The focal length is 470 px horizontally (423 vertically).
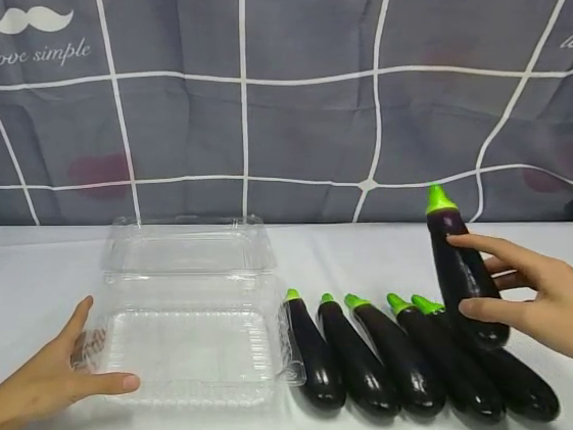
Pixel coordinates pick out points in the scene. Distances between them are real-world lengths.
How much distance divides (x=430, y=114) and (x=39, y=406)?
21.97 inches

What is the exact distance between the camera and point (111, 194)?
0.64 meters

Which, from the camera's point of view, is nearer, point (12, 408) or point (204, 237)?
point (12, 408)

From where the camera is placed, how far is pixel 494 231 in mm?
722

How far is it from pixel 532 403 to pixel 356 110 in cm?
35.9

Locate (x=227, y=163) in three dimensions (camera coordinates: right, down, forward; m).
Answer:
(-0.078, -0.076, 0.635)

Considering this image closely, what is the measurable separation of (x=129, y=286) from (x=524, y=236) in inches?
20.31

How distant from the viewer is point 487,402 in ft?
1.51

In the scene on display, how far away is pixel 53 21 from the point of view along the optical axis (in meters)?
0.47

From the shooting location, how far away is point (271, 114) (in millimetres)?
578

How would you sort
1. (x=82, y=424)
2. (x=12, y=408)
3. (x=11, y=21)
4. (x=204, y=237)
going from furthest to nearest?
(x=204, y=237) → (x=11, y=21) → (x=82, y=424) → (x=12, y=408)

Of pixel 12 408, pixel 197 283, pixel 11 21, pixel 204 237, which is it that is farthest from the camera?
pixel 204 237

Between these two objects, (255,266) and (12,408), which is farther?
(255,266)

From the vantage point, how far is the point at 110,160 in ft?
1.98

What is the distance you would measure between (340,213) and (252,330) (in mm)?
261

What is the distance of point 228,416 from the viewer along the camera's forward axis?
43.8 cm

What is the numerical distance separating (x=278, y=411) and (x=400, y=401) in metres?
0.11

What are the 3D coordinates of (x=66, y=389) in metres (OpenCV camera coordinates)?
(-0.175, 0.158, 0.349)

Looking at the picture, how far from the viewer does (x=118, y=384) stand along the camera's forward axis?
0.38m

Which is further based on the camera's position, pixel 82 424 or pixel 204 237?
pixel 204 237

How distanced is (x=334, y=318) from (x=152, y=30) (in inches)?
15.76

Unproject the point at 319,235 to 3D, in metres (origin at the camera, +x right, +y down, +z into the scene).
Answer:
(0.044, 0.033, 0.714)

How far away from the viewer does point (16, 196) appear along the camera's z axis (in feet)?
2.01
